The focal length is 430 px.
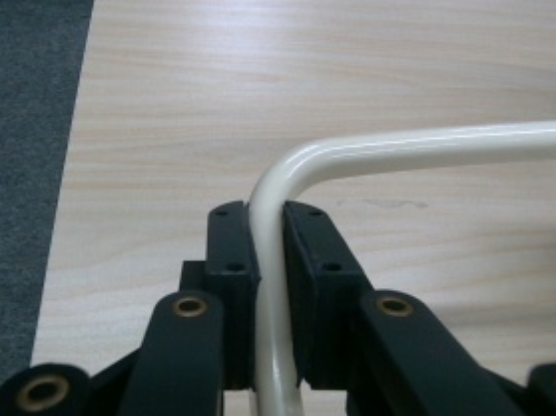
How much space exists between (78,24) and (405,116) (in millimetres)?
1149

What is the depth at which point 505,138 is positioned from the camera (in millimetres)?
125

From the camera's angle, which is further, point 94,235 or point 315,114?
point 315,114

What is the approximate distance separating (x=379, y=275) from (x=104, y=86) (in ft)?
0.66

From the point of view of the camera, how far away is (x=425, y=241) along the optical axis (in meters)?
0.25

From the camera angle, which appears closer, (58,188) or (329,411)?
(329,411)

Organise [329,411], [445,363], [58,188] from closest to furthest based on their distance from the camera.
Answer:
[445,363]
[329,411]
[58,188]

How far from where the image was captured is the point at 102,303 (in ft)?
0.67

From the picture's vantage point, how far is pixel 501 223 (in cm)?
26.0

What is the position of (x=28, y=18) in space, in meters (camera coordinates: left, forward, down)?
(0.690, 1.119, -0.526)

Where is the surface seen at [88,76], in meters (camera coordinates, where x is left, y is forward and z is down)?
(0.122, 0.265, -0.085)

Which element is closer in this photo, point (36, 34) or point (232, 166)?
point (232, 166)

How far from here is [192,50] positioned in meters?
0.29

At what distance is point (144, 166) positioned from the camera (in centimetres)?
24.1

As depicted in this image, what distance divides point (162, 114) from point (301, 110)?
0.09m

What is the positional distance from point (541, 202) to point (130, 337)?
244 millimetres

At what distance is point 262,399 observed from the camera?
0.08 meters

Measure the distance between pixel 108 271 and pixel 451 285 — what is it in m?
0.18

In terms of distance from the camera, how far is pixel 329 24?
0.32 meters

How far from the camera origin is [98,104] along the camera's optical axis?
0.26 m

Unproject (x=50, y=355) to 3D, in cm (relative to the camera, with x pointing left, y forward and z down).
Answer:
(10.5, 18.9, 6.9)

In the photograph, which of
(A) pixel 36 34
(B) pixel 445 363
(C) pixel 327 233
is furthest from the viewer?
(A) pixel 36 34

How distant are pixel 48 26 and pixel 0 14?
0.15m
